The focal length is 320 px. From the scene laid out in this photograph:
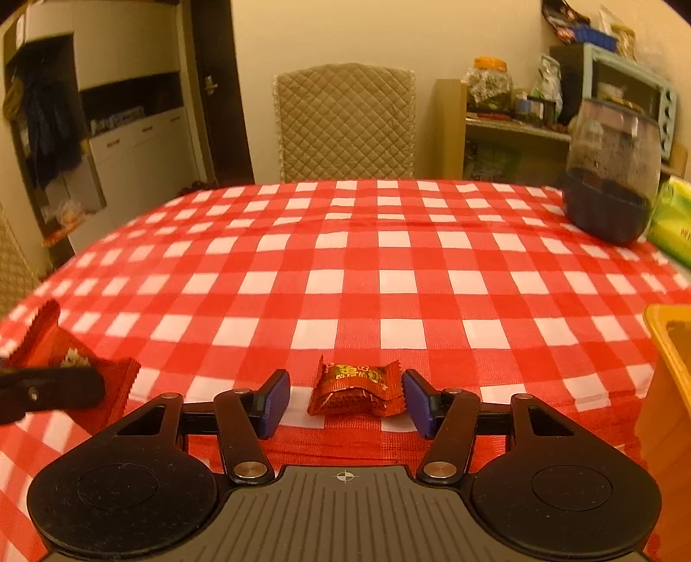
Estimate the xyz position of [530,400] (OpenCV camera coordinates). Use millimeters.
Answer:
(56, 30, 82)

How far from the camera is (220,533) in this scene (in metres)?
0.039

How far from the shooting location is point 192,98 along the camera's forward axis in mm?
2257

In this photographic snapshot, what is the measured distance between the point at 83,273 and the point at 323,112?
0.811 m

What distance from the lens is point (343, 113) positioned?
856mm

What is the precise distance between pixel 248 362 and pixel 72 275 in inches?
12.26

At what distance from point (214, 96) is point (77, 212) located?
1.646m

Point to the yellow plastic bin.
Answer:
(667, 346)

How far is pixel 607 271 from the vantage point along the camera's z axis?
0.767ft

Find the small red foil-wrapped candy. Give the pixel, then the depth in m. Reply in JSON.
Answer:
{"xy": [355, 389], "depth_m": 0.148}

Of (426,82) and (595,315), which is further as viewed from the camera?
(426,82)

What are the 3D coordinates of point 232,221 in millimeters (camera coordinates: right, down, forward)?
(-128, -89, 349)

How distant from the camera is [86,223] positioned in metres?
1.494

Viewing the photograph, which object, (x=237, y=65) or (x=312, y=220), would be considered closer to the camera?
(x=312, y=220)

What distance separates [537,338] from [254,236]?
0.877 feet

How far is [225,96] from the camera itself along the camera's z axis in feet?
7.765

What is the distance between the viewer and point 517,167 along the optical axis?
1.052 meters

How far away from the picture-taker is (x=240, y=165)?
276.6 centimetres

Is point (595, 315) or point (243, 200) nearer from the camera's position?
point (595, 315)
